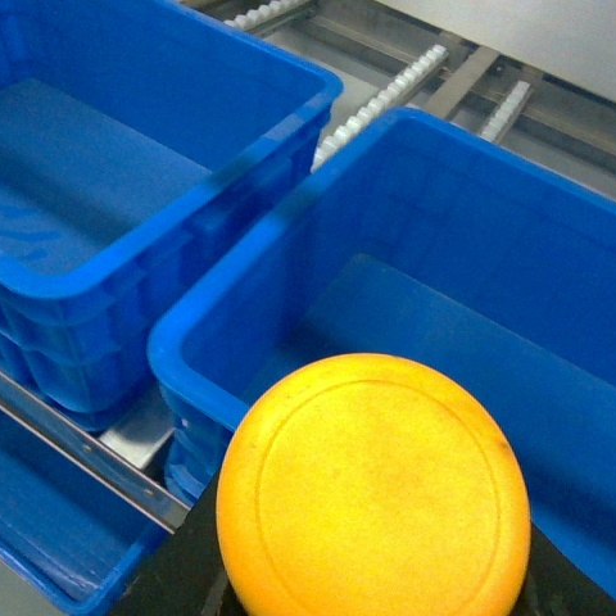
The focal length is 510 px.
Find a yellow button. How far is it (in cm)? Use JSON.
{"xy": [375, 481], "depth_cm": 6.6}
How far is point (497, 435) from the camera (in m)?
0.07
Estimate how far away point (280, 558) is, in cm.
6.1
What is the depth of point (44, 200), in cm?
51.0
